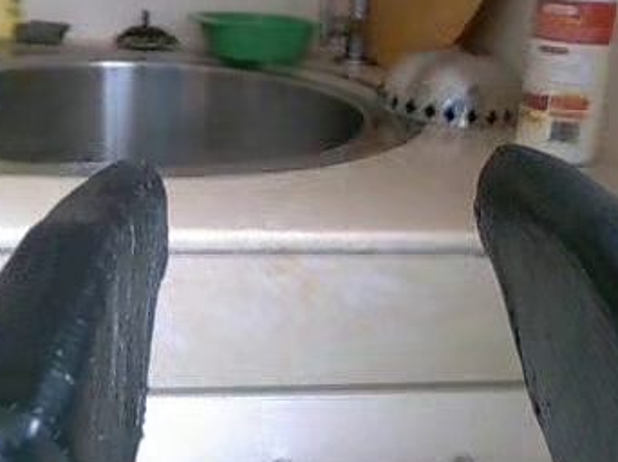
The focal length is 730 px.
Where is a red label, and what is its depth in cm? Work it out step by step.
Pixel: (577, 20)
Edge pixels: (538, 19), (615, 24)
Size in the image = sqrt((615 - 538)^2 + (24 - 19)^2) = 77 px
Real size ≈ 4.5 cm
Distance from the camera = focal length * real size / size in the image = 730 * 4.5 / 77 = 42.7 cm
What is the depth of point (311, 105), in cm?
70.8
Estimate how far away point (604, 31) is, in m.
0.447
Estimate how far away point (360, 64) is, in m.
0.820
